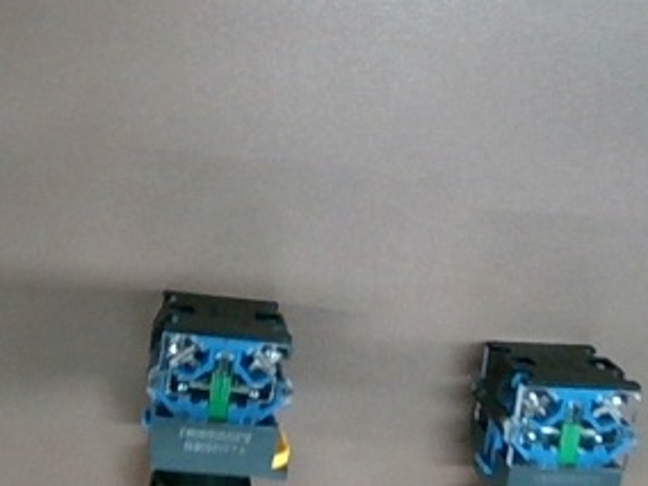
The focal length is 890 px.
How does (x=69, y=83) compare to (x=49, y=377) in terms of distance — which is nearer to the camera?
(x=69, y=83)

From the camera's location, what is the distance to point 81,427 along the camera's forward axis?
0.807ft

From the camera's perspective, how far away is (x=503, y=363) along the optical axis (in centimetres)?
24.8

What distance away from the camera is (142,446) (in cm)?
25.1

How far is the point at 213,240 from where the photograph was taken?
9.24 inches

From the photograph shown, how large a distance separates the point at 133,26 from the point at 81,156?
3.6cm

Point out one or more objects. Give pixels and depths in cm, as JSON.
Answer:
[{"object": "red-capped button", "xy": [208, 480], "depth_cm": 23.0}]

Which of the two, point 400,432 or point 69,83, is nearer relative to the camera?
point 69,83

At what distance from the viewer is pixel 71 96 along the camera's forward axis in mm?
216

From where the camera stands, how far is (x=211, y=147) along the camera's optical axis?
226 mm

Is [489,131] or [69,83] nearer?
[69,83]

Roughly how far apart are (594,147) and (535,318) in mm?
51

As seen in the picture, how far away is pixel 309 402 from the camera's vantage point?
0.839 feet

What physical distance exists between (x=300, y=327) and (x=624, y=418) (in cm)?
8.8

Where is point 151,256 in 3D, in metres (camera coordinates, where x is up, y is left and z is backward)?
(-0.004, 0.046, -0.233)

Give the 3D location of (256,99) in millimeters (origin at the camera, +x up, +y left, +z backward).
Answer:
(37, 17, -224)

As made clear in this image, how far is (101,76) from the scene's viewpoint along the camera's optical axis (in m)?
0.21

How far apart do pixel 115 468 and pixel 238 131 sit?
10.4cm
